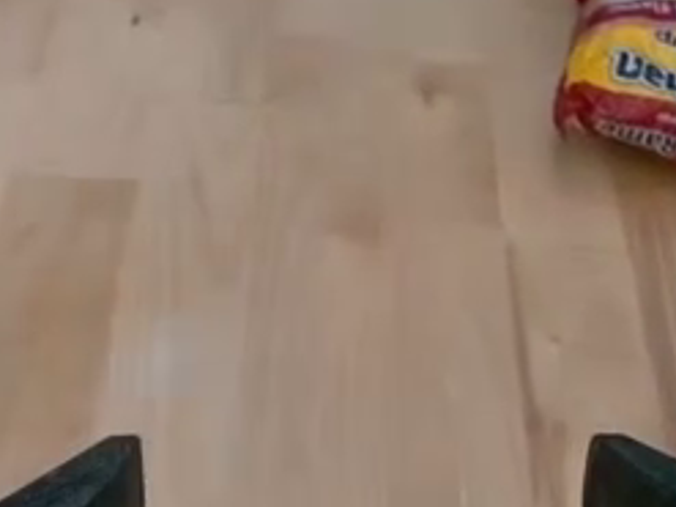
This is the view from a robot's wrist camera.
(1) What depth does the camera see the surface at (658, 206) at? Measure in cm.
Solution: Roughly 35.6 cm from the viewpoint.
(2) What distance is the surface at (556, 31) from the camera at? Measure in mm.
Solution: It's 414 mm away.
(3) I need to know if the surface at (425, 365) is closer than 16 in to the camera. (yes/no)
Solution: Yes.
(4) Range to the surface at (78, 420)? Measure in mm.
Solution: Looks like 274 mm.
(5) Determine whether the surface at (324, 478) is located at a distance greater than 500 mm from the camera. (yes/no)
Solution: No.
